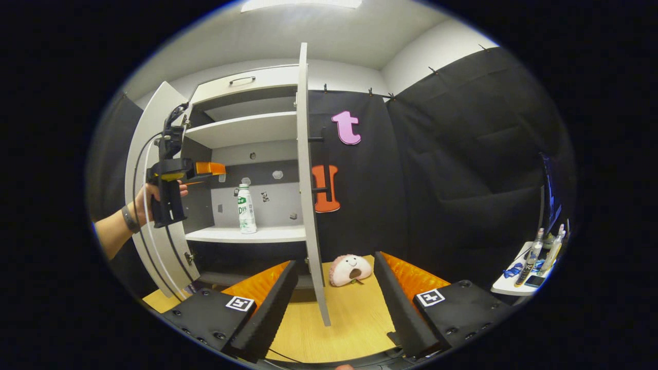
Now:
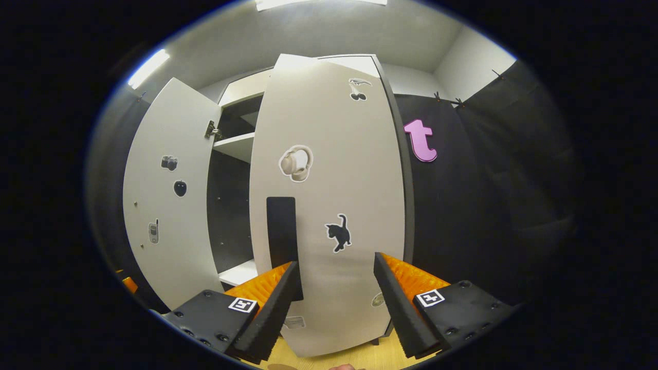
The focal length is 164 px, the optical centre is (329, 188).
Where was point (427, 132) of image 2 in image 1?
[353, 121]
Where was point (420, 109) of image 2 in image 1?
[351, 102]
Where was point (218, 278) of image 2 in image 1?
[185, 237]
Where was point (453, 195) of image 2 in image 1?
[374, 171]
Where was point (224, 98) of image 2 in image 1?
[195, 97]
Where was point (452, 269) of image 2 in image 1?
[384, 236]
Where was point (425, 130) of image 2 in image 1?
[352, 119]
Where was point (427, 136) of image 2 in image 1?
[353, 125]
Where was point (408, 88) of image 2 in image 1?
[347, 84]
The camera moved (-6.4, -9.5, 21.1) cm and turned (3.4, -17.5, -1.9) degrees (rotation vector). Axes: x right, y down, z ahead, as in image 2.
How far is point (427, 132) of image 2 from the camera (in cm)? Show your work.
Same point in image 1: (353, 121)
Lens distortion: too large to triangulate
Depth by eye ~ 77.3 cm
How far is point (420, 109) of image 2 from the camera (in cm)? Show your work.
Same point in image 1: (351, 102)
Lens distortion: too large to triangulate
Depth by eye ~ 80.0 cm
